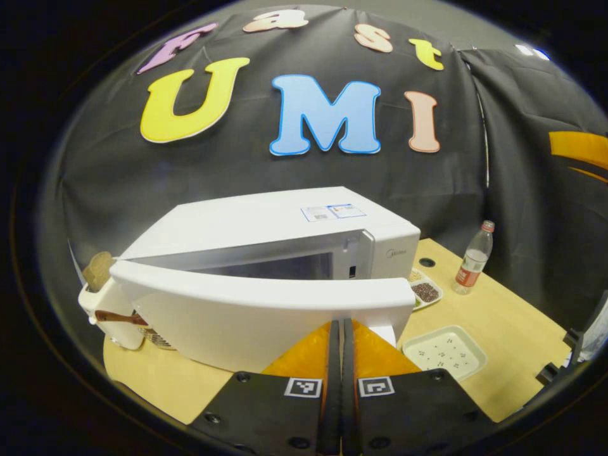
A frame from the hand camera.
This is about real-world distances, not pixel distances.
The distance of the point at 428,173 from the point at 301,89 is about 23.1 inches.
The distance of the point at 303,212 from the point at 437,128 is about 29.2 inches.
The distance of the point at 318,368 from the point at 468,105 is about 45.7 inches.
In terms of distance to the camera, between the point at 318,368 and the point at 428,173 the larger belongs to the point at 428,173.
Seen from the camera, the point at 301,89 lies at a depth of 18.9 inches.
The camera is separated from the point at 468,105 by 21.3 inches.
